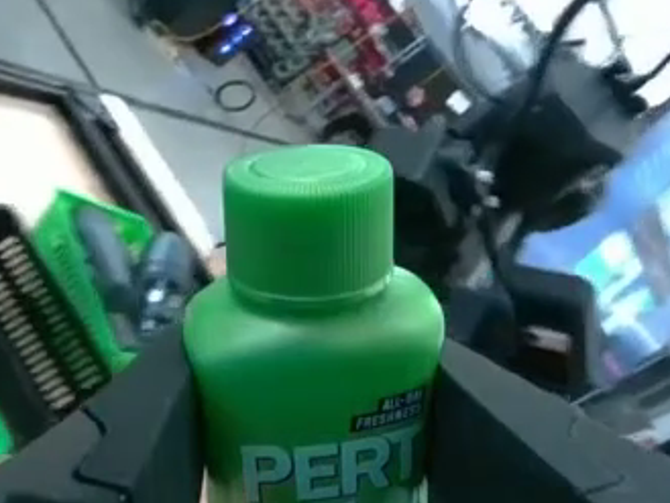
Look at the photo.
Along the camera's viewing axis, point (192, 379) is 0.09 m out.
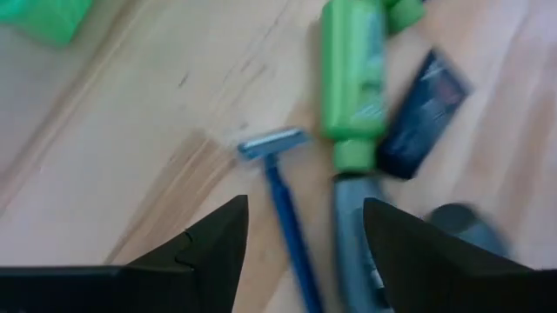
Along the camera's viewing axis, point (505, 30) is 0.23 m out.
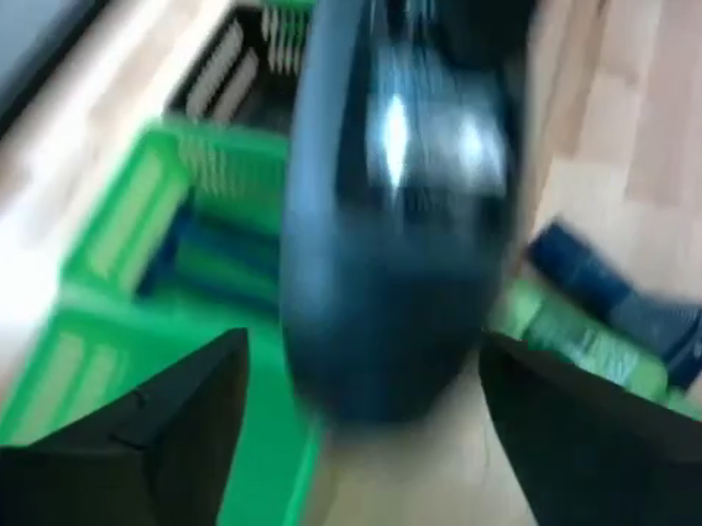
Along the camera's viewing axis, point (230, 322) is 0.27 m out.
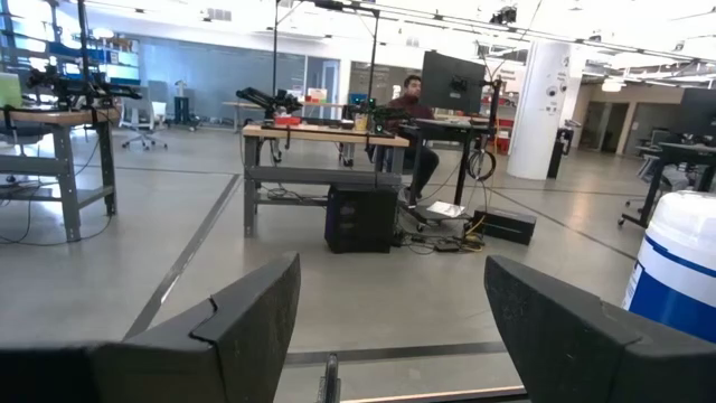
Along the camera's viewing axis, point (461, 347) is 0.37 m out.
